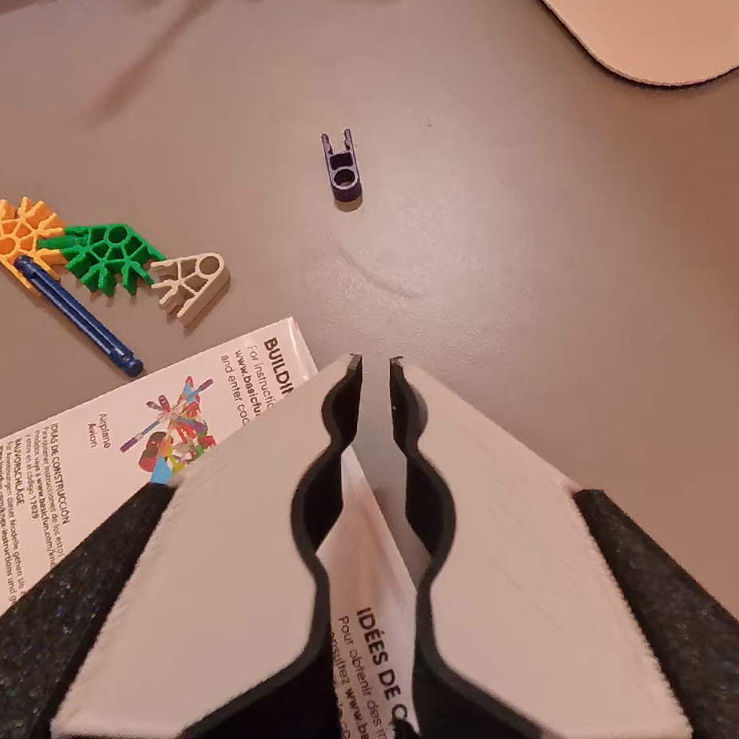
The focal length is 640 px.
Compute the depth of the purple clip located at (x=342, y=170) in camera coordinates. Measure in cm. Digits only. 21.3
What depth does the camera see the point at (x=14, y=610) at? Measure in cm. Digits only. 7.4
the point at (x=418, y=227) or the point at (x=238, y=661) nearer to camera point at (x=238, y=661)
